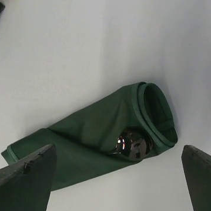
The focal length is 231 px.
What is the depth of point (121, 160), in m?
0.295
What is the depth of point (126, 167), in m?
0.309
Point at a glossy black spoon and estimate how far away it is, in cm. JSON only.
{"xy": [133, 144], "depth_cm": 27.4}
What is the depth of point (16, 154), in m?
0.349
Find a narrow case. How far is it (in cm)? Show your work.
Position in the image: (95, 136)
Edges: (76, 111), (107, 173)
Apparent size = √((107 - 76)² + (173 - 111)²) = 69 px
Real size ≈ 9.5 cm
Depth = focal length · real size / apparent size = 231 · 9.5 / 69 = 31.8 cm
